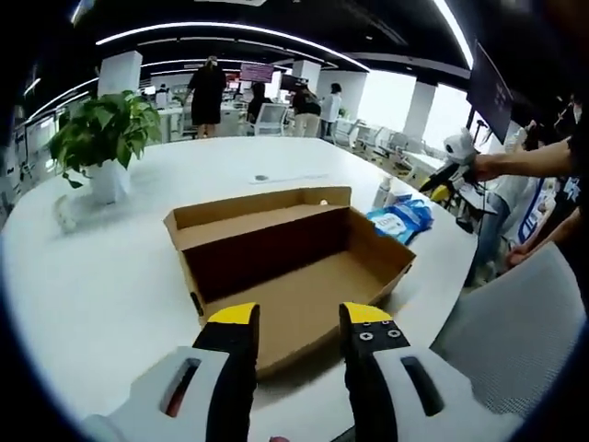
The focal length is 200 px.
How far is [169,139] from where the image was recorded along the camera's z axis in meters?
2.419

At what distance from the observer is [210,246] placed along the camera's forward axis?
8.49 inches

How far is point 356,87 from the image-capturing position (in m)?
4.980

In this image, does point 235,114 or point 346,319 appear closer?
point 346,319

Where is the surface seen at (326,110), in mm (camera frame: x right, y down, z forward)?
(485, -2131, 3334)

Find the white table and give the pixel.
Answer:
(101, 276)

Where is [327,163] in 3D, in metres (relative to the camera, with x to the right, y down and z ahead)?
(0.115, -0.251, 0.837)

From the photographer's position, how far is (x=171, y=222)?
24.2 cm

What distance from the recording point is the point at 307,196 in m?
0.451

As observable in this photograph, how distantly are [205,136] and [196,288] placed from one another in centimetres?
290.2

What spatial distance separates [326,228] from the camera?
1.112 ft

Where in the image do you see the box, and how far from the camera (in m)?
(290, 267), 0.319 m

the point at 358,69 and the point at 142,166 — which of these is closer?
the point at 142,166

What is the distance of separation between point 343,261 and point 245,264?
183 mm

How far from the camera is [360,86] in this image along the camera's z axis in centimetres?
487.2

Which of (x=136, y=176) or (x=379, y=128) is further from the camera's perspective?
(x=379, y=128)

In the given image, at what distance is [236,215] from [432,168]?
2268 mm

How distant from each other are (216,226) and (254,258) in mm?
102

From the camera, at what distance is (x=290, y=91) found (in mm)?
3378
